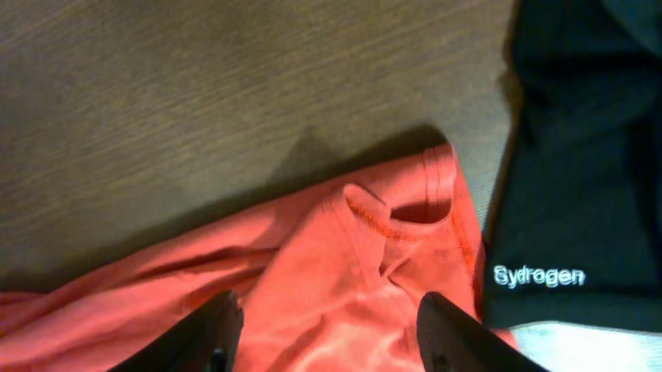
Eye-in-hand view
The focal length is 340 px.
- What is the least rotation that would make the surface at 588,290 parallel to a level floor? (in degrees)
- 6°
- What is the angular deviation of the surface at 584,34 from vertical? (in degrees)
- 73°
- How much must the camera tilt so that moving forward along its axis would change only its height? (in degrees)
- 22°
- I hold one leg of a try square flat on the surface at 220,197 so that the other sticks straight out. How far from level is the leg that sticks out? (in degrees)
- 90°
